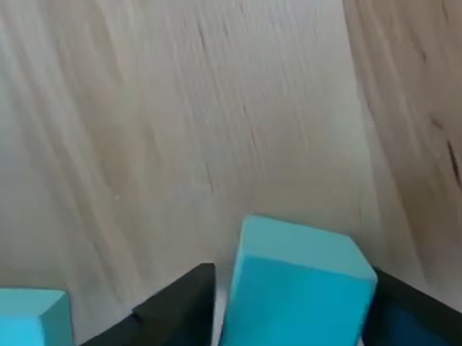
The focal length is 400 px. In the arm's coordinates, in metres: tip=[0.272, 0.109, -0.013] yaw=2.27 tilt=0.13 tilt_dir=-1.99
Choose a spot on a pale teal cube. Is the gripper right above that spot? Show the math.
Pale teal cube: pixel (295, 310)
Where the gripper would land: (292, 284)
Error right in the image ≈ 0.000 m
Error up in the image ≈ 0.006 m, ignoring height (the point only appears below the landing spot because of the viewpoint)
Image right, in the arm's axes = (cos(yaw), sin(yaw)) = (cos(2.27), sin(2.27)) = (-0.644, 0.765)
Image up, in the arm's axes = (-sin(yaw), cos(yaw)) = (-0.765, -0.644)
Move = error right × image right + error up × image up = 0.000 × (-0.644, 0.765) + 0.006 × (-0.765, -0.644) = (-0.005, -0.004) m
Goal = tip + move = (0.272, 0.109) + (-0.005, -0.004) = (0.267, 0.105) m
Distance to move = √((-0.005)² + (-0.004)²) = 0.006 m
Lined up (within 0.02 m)? 0.006 < 0.02, so yes
